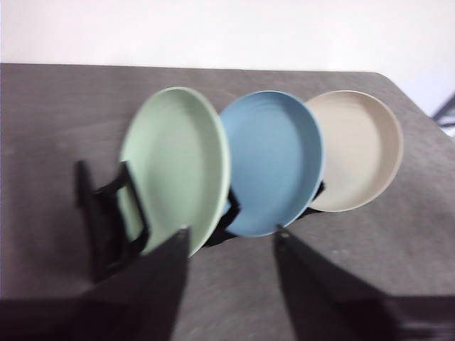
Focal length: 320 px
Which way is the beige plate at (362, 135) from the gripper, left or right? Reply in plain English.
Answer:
The beige plate at (362, 135) lies to the gripper's right.
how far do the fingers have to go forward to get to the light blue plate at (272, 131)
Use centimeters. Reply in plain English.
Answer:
The axial distance from the jaws to the light blue plate at (272, 131) is 33.0 cm.
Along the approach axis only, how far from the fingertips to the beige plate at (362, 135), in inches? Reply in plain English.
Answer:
To be level with the beige plate at (362, 135), the gripper must still advance 15.5 in.
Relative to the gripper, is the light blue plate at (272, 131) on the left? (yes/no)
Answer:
no
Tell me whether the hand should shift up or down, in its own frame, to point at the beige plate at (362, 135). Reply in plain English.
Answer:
In the gripper frame, pointing straight at the beige plate at (362, 135) requires the gripper to move down.
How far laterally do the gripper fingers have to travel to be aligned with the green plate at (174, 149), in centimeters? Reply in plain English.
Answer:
To line the gripper up with the green plate at (174, 149), it needs to move 7.3 cm to the left.
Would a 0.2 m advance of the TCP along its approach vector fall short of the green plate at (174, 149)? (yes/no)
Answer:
yes
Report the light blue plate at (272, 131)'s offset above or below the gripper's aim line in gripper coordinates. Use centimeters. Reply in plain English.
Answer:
In the gripper's own frame, the vertical correction needed to align with the light blue plate at (272, 131) is 3.4 cm down.
